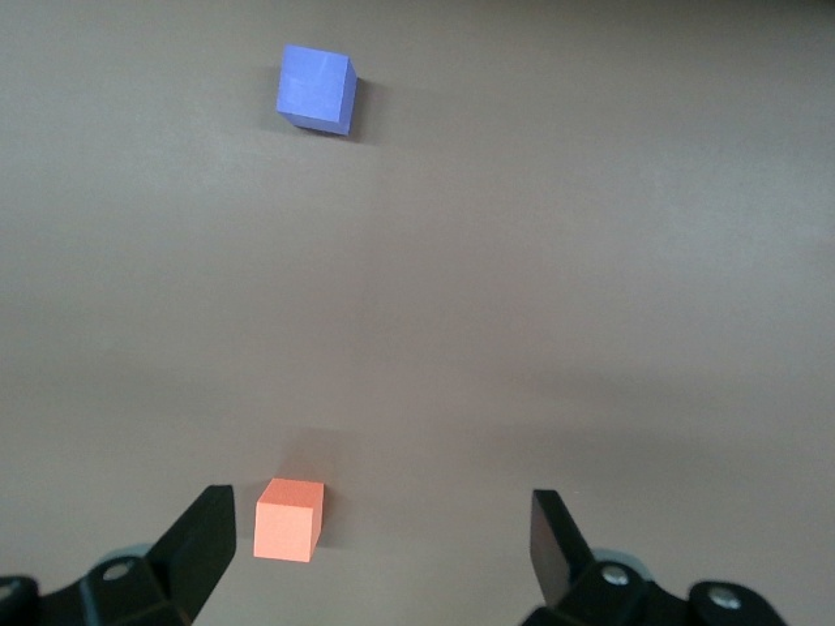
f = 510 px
estimated width of the blue block (centimetres) = 7.2
viewer distance to the blue block (centimetres) = 46.1
